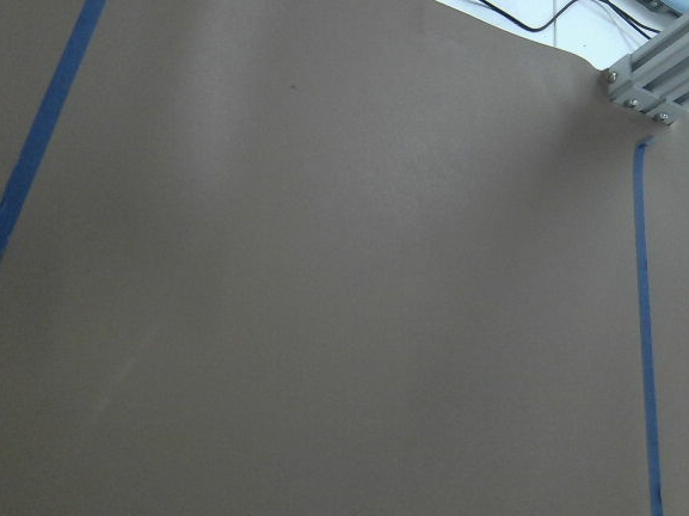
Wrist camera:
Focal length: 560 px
1. Is the spot at (x=168, y=495) more than 60 cm from where the picture was taken?
No
2. Depth estimate for the spot at (x=603, y=249), please. Report lengths in centimetres. Digits only.
39.3
3. whats closer to the camera the spot at (x=164, y=75) or the spot at (x=641, y=102)
spot at (x=164, y=75)
4. From the camera, how far is the spot at (x=387, y=513)? Report lengths in centimetres. Digits only.
28.4
5. What is the distance between the camera and the spot at (x=512, y=489)? Report lengths in centimetres. Digits only.
31.2
6. What's the depth to the spot at (x=504, y=484)? Report lengths in centimetres. Digits only.
31.1
7. Compute the norm of the vector from the spot at (x=387, y=513) to the spot at (x=603, y=249). Report lengths in centimetres. Digits only.
23.9
